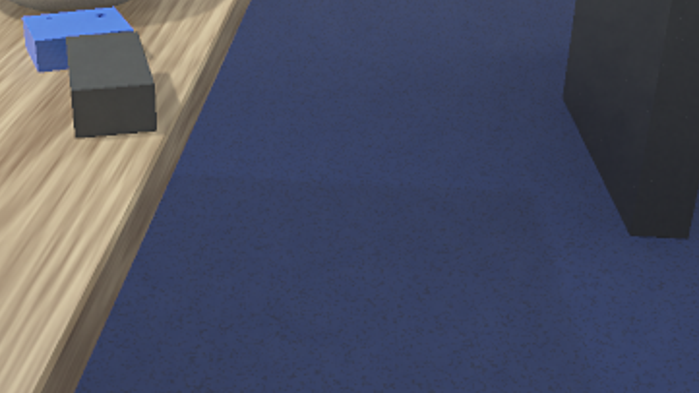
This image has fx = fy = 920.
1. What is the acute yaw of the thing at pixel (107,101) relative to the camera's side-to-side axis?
roughly 72 degrees
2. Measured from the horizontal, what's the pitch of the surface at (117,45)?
roughly 0 degrees
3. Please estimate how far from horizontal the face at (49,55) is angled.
roughly 90 degrees
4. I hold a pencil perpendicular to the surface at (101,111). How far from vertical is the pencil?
roughly 90 degrees
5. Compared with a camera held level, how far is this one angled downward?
roughly 28 degrees
